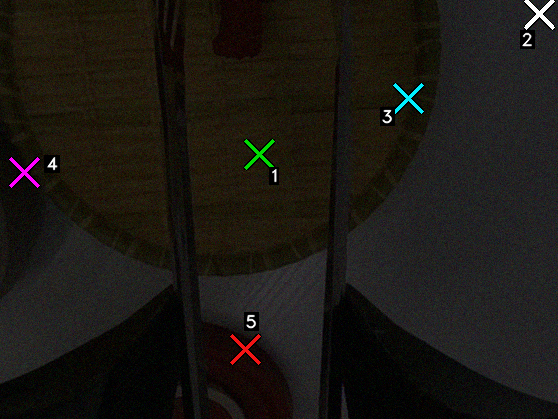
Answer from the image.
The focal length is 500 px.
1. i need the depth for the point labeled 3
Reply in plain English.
Depth: 21 centimeters.
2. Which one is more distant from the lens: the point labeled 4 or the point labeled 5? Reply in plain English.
That's the point labeled 5.
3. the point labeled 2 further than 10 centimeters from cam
yep
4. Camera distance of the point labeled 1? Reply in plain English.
Approximately 22 centimeters.
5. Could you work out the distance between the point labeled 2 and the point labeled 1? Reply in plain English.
Close to 14 centimeters.
